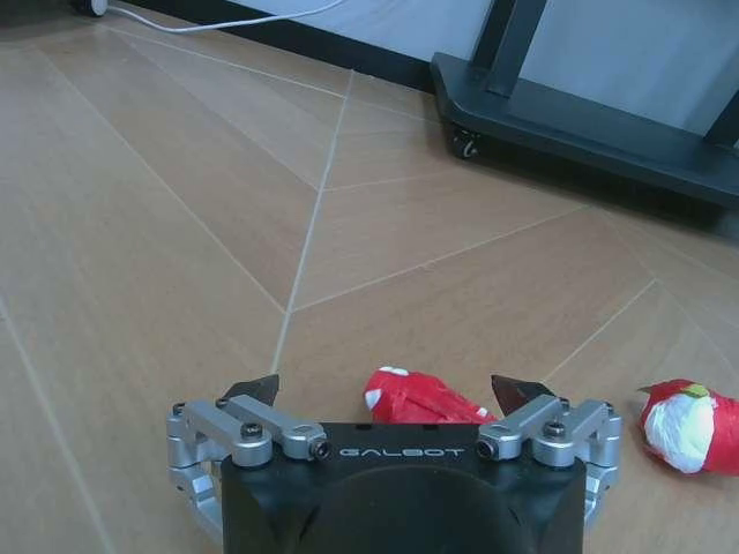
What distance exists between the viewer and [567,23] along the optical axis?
922 millimetres

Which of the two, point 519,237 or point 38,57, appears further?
point 38,57

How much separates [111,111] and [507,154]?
1.958 ft

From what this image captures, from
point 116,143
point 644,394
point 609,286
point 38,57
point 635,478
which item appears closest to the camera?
point 635,478

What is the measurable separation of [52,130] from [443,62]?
2.195 feet

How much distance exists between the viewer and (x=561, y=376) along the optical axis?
1.122 ft

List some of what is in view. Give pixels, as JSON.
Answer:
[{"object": "red wad", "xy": [418, 398]}]

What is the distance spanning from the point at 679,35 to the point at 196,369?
1.153 m

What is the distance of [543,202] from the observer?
0.634 meters

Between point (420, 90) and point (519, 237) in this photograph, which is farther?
point (420, 90)

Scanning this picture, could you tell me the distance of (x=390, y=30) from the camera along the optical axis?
0.940 m

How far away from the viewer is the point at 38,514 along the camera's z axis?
0.181 meters

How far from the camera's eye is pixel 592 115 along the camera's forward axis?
80.3 cm

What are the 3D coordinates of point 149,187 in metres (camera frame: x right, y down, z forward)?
(-0.189, -0.082, 0.394)

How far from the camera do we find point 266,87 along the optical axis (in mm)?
717

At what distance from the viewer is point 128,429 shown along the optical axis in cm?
21.8

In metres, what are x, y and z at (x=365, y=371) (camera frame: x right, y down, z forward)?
(0.000, 0.059, 0.295)

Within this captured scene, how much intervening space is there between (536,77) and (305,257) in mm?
850
